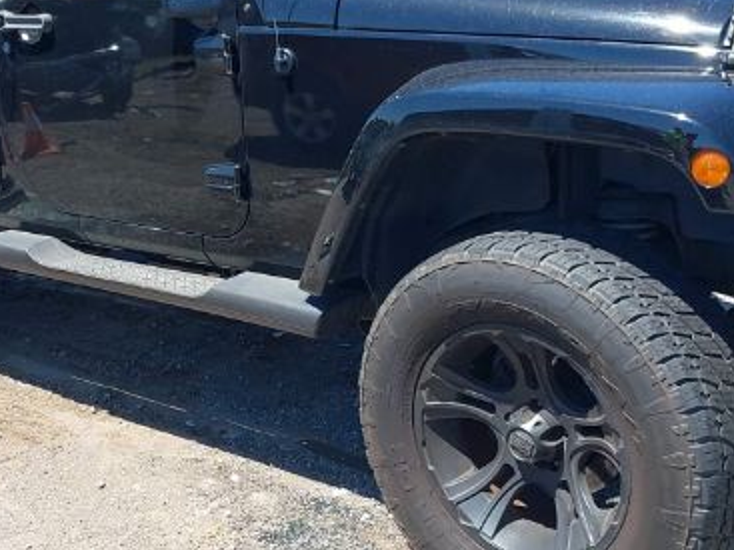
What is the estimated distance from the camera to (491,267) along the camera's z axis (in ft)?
10.2

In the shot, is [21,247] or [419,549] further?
[21,247]

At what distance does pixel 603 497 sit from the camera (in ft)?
10.7

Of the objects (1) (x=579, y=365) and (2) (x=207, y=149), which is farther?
(2) (x=207, y=149)

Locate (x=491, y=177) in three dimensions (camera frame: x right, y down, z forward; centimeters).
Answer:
(31, -25, 351)

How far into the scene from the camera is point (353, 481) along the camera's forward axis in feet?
13.8

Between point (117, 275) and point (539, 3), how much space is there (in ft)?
5.19

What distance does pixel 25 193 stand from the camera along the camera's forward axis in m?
4.44

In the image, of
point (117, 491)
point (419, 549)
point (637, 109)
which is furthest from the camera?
point (117, 491)

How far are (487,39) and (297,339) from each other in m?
2.36

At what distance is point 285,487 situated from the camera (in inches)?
164

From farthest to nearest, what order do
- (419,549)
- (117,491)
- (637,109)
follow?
(117,491) → (419,549) → (637,109)

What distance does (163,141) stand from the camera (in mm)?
3925

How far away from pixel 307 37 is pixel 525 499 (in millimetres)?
1274

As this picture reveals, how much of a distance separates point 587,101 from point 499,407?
769 millimetres

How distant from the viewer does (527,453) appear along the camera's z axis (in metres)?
3.21

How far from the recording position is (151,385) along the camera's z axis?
495cm

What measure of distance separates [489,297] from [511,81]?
1.59ft

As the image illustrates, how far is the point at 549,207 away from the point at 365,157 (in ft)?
1.60

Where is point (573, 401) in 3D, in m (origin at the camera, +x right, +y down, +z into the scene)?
(0.47, 0.29, 3.24)

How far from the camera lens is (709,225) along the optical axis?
3.30 meters

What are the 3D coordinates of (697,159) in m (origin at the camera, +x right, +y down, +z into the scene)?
(0.66, -0.23, 2.81)

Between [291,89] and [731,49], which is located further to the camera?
[291,89]
